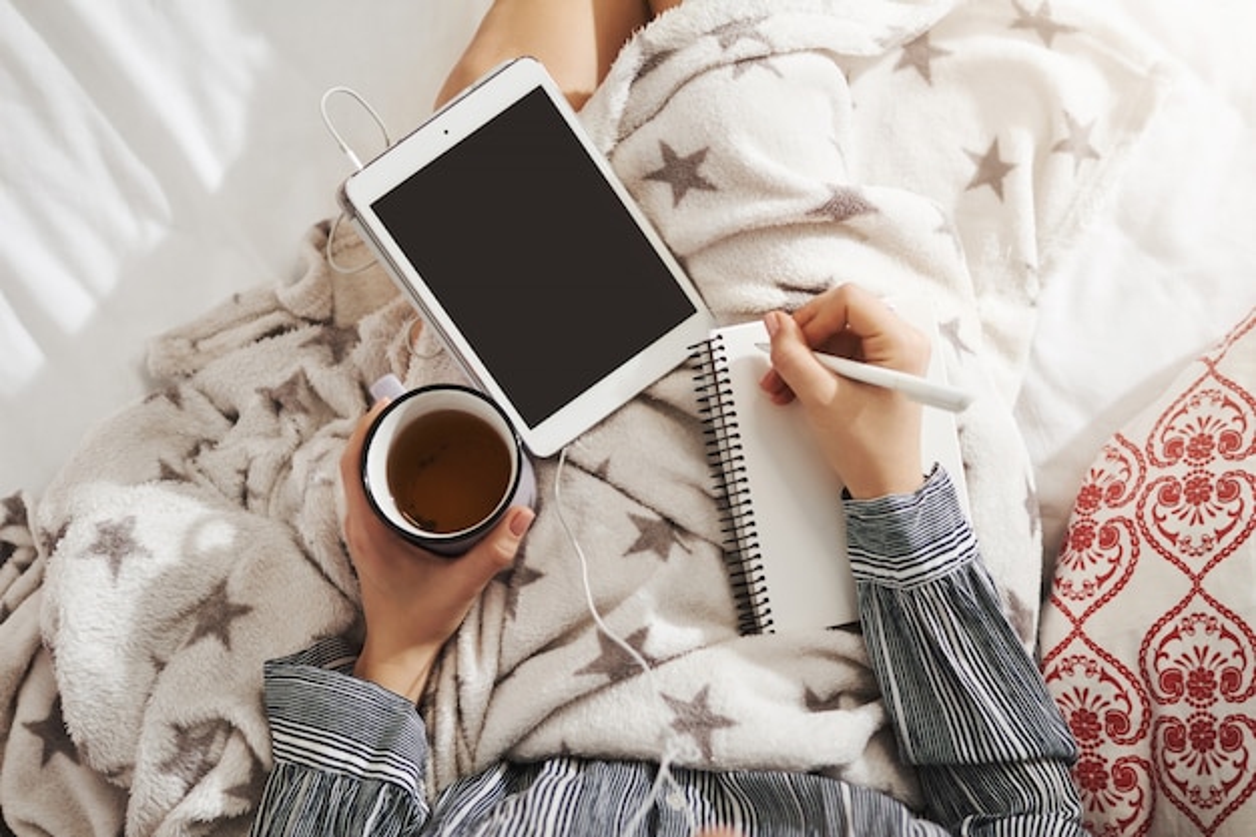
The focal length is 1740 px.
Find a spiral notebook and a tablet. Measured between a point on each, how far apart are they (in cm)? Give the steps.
Spiral notebook: pixel (787, 488), depth ~ 106.1 cm
Tablet: pixel (526, 255), depth ~ 107.6 cm
Difference in the image plane ~ 21.5 cm
Depth difference = 107.6 - 106.1 = 1.5 cm
Straight-line distance = sqrt(difference in the image plane**2 + depth difference**2) = sqrt(21.5**2 + 1.5**2) = 21.6 cm
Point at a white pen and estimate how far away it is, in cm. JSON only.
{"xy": [893, 382], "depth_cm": 99.3}
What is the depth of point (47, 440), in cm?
119.6
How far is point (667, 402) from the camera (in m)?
1.09
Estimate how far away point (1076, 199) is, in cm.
114.7
